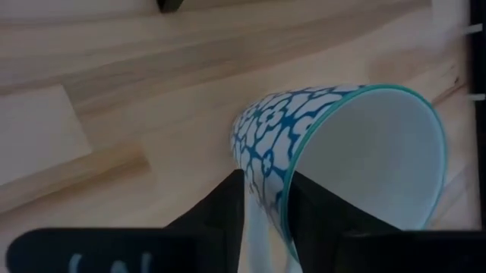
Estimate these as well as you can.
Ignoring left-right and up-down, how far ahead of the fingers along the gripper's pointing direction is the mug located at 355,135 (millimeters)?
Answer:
Something like 33 mm.
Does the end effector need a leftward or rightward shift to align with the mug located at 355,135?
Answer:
It's right for the mug located at 355,135.
